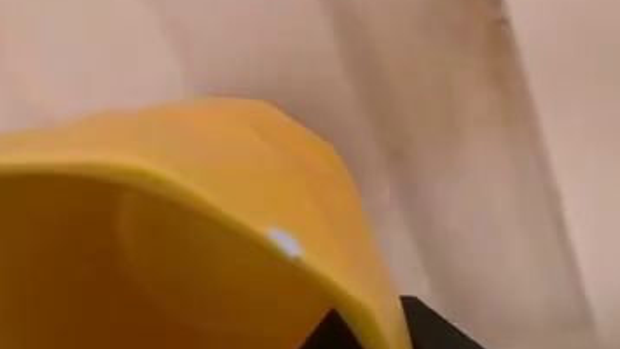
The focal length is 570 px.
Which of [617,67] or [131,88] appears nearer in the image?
[617,67]

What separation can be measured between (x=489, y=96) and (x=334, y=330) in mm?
100

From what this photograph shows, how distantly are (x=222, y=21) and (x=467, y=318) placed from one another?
12.2 cm

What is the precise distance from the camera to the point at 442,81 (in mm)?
162

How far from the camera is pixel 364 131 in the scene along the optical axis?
17.2 centimetres

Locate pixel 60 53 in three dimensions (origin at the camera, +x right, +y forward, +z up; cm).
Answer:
(-7.9, 18.5, 3.8)

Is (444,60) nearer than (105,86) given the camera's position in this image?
Yes

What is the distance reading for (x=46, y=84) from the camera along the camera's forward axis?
189mm

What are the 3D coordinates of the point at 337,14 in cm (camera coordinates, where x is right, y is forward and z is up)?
(0.8, 16.3, 4.5)

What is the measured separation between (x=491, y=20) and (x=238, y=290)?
0.102 meters

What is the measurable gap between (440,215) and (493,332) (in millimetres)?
46

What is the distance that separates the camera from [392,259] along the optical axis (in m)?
0.184

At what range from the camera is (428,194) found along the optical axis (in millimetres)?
174

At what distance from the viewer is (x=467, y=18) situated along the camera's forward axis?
0.156 m

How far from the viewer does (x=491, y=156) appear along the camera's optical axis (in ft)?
0.545

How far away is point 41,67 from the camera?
18.8 centimetres

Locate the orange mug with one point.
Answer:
[107,306]
